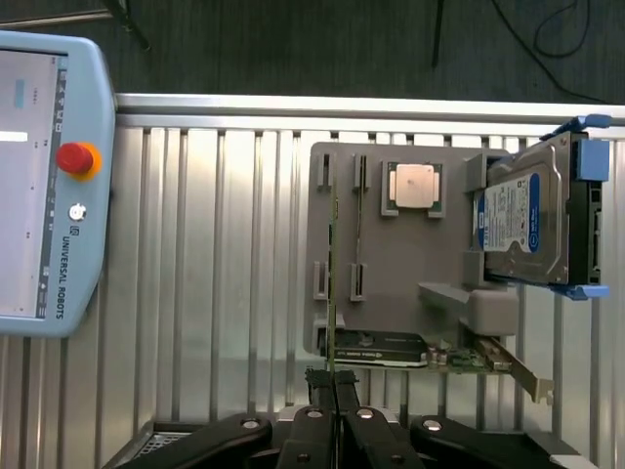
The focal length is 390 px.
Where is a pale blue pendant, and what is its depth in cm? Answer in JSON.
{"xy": [49, 176], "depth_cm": 37.3}
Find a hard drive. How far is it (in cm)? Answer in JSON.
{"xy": [523, 220], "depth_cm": 29.6}
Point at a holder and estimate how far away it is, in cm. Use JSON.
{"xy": [391, 284], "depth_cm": 39.2}
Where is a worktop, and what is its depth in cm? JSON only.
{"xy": [226, 275], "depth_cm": 40.0}
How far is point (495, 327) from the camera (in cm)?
25.5
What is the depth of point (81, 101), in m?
0.373
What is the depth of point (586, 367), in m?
0.399
